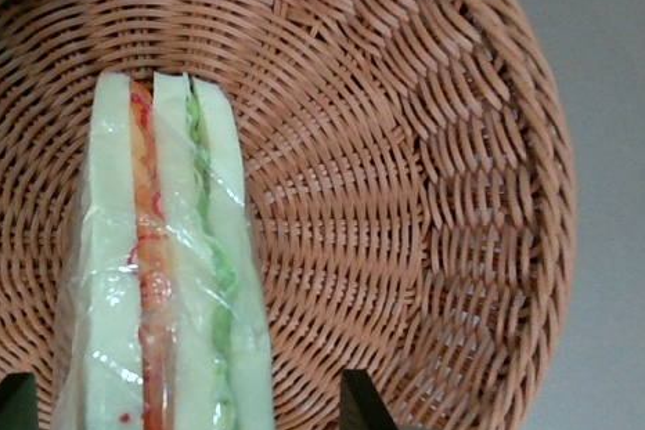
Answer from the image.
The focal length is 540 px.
Which way must you shift to be aligned with the basket located at (378, 64): left or right? right
Measured only along the gripper's pointing direction, how far away from the fingertips is the basket located at (378, 64)? I need it in centimetres. 7.2
I'd like to know the vertical offset, gripper frame, from my fingers' line to the basket located at (378, 64). I need it in centimetres. 9.7 up
